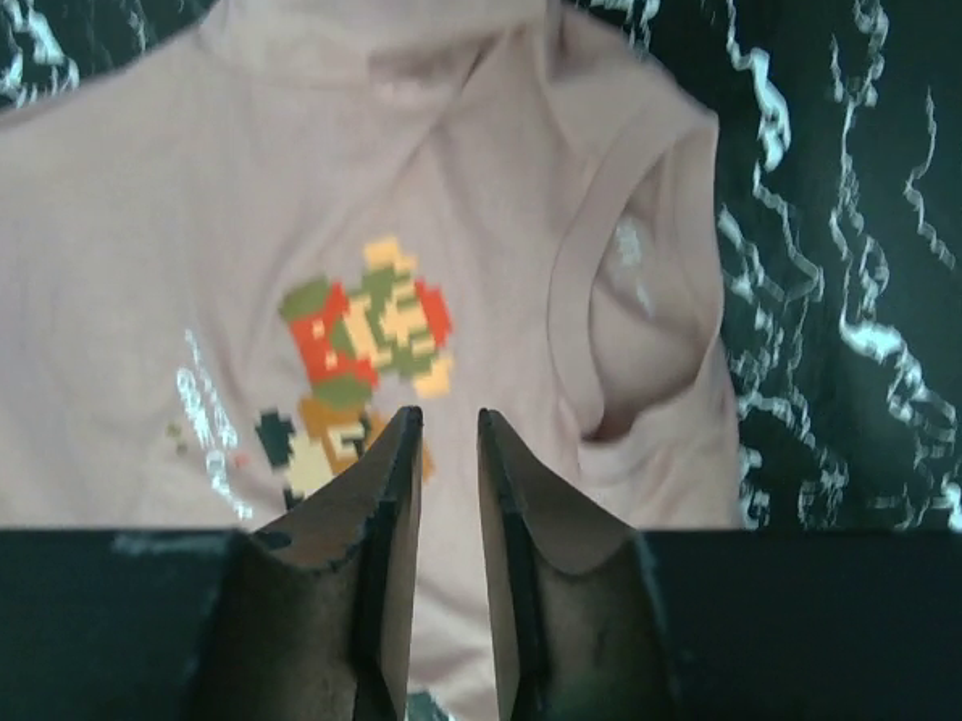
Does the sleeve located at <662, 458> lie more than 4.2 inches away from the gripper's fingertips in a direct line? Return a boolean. true
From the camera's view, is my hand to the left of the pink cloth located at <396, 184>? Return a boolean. false
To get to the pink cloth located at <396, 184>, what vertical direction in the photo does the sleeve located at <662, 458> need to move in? up
